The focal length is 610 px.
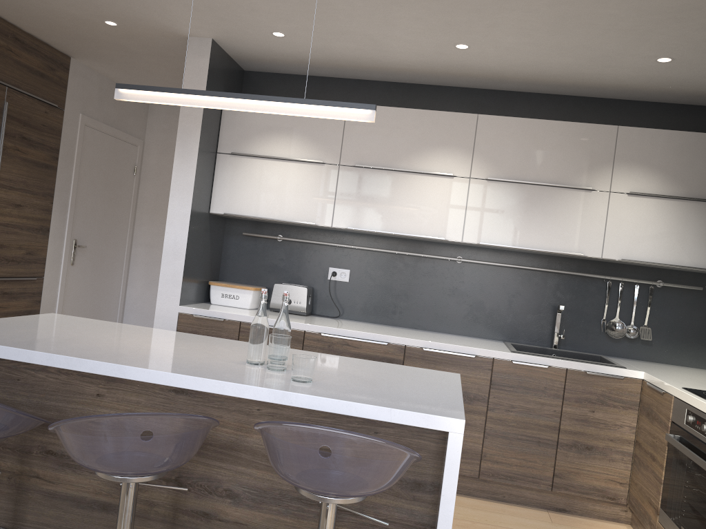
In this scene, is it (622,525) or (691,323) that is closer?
(622,525)

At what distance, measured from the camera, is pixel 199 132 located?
3738 millimetres

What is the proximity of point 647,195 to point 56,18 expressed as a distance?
3720mm

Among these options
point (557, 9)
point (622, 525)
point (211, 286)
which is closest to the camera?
point (557, 9)

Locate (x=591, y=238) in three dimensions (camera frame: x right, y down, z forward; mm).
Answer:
(1423, -154, 3643)

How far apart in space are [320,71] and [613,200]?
2.06 metres

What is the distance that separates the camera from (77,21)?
374 cm

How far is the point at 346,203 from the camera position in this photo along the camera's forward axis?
3877 mm

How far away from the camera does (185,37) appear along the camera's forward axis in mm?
3784

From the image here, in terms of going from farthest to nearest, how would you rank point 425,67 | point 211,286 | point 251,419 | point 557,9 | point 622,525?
point 211,286 → point 425,67 → point 622,525 → point 557,9 → point 251,419

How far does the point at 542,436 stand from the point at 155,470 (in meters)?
2.38

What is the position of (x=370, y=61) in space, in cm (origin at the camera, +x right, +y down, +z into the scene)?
(11, -126, 381)

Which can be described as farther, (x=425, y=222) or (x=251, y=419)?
(x=425, y=222)

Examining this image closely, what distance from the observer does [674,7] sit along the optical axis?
2.61 m

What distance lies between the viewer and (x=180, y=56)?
4.18 metres

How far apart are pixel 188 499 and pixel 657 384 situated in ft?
7.73

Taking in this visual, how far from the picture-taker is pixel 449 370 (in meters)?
3.48

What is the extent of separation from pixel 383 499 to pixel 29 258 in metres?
3.51

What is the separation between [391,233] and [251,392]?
2166 mm

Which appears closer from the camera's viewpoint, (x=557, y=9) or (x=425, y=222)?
(x=557, y=9)

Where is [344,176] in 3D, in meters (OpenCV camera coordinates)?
(-0.05, -0.56, 3.88)

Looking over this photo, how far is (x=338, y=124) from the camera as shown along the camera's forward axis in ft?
12.8

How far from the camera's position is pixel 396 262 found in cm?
414
